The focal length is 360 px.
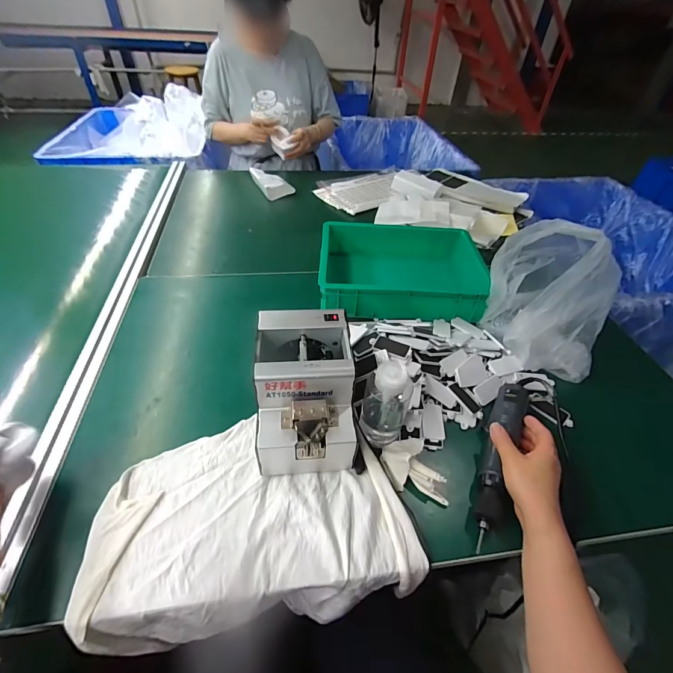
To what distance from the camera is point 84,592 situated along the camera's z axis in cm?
37.6

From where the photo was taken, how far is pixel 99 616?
0.371 meters

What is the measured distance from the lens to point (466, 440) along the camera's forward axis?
0.537 metres

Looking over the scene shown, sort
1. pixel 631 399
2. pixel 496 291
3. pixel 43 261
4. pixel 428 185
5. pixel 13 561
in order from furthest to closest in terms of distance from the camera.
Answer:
1. pixel 43 261
2. pixel 428 185
3. pixel 631 399
4. pixel 496 291
5. pixel 13 561

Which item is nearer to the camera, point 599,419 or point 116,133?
point 599,419

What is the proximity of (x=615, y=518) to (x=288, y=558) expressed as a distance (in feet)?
2.534

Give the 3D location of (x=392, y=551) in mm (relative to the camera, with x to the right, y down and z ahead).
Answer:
(67, 257, 425)

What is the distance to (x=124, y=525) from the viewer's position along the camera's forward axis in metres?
0.422

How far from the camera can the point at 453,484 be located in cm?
48.6

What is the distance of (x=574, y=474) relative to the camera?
86.7 cm

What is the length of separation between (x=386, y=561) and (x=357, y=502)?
72mm

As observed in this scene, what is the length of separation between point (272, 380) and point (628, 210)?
1.347 m

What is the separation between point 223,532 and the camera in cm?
43.1

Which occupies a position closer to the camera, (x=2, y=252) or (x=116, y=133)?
(x=2, y=252)

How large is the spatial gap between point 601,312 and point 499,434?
0.314 metres

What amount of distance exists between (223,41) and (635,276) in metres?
1.500

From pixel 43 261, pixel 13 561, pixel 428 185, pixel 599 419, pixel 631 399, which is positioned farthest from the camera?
pixel 43 261

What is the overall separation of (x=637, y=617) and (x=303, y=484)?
819 millimetres

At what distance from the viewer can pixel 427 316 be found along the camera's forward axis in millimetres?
699

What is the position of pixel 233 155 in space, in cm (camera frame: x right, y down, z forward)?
(-38.3, -67.0, 132.1)

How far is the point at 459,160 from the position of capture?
1.400m

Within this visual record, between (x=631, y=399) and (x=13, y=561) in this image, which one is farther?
(x=631, y=399)

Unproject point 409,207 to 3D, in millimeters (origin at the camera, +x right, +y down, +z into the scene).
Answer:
(198, -352, 971)
